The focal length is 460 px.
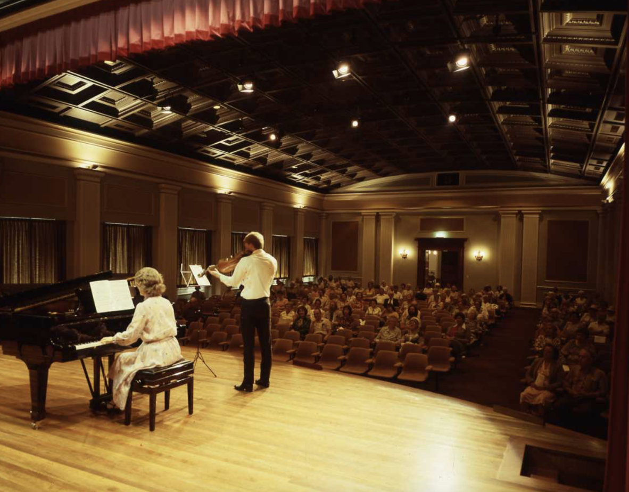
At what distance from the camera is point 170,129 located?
11836 mm

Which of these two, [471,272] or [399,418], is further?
[471,272]

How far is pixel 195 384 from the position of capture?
5602 mm

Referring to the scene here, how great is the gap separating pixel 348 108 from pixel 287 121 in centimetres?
175

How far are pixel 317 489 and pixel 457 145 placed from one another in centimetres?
1389

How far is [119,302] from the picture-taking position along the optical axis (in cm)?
462

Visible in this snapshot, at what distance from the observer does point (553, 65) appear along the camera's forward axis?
7.69 metres

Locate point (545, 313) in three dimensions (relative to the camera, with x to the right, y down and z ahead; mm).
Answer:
(5812, 1706, 11641)

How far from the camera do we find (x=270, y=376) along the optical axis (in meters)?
5.97

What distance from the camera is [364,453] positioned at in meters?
3.78

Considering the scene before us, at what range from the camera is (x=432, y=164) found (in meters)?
18.7

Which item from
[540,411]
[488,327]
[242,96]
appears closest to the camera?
[540,411]

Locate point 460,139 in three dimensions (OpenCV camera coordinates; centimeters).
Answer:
(456, -333, 1445)

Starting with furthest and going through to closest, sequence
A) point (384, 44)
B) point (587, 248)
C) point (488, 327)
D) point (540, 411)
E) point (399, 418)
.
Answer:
point (587, 248)
point (488, 327)
point (384, 44)
point (540, 411)
point (399, 418)

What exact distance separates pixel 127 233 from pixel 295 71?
20.3ft

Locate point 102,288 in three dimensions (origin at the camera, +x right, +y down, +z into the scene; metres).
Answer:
(-2.07, 0.42, 4.51)

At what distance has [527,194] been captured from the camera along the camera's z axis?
18594mm

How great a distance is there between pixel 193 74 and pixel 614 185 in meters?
12.1

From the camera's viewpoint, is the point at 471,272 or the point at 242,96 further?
the point at 471,272

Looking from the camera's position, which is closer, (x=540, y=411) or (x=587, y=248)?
(x=540, y=411)

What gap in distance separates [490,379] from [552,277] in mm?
11635

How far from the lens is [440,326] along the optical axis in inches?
399

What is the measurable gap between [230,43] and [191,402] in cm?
588
